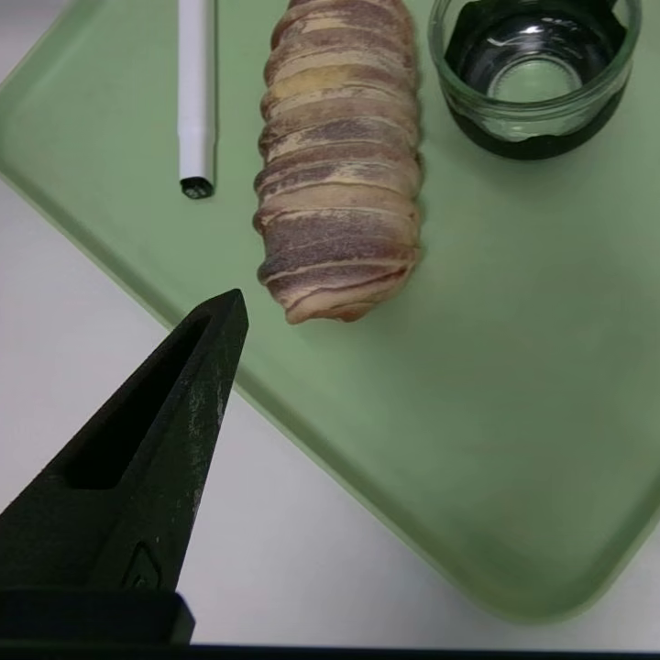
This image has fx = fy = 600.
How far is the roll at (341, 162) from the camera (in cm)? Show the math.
Actual span ≈ 6.4 cm
Edges: (263, 162), (421, 162)
Span in the image = 421 - 263 = 158 px
Depth = focal length * actual span / span in the image = 600 * 6.4 / 158 = 24.3 cm
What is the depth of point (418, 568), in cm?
23.3
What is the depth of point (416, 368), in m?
0.249
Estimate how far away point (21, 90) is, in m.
0.321
